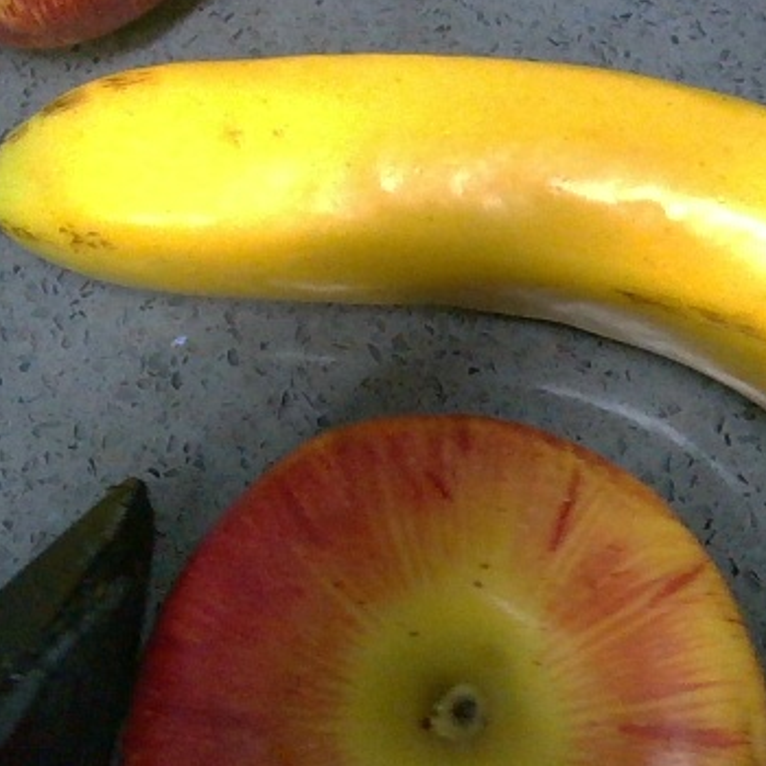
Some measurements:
**In terms of the image's left and right, which way does the streaked apple @ <447, 620> go to reach the curved banana @ <710, 230>?**
right

**With the streaked apple @ <447, 620> as the reference, is the curved banana @ <710, 230> down or up on screen?**
up

**Does a 7 cm forward stroke of the gripper leave the fingertips short of the curved banana @ <710, 230>?**
no

**Answer farther or closer: relative to the camera, which way must the streaked apple @ <447, 620> move to reach the curved banana @ <710, 230>?**
farther

